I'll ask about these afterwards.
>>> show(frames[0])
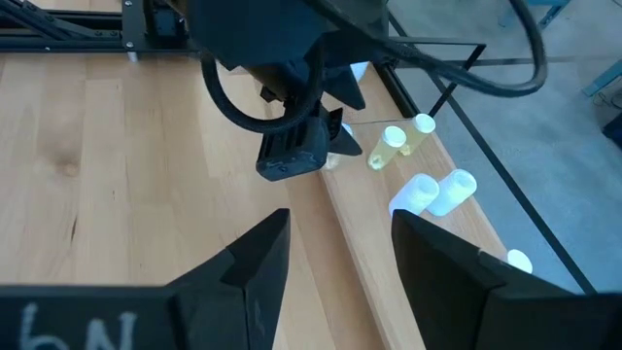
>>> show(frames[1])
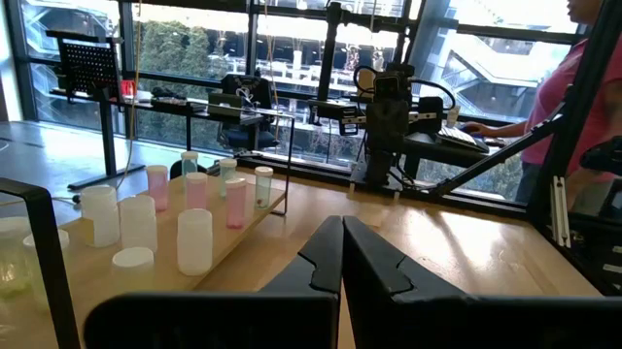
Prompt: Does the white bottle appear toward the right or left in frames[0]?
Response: right

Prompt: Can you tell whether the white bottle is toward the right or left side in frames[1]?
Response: left

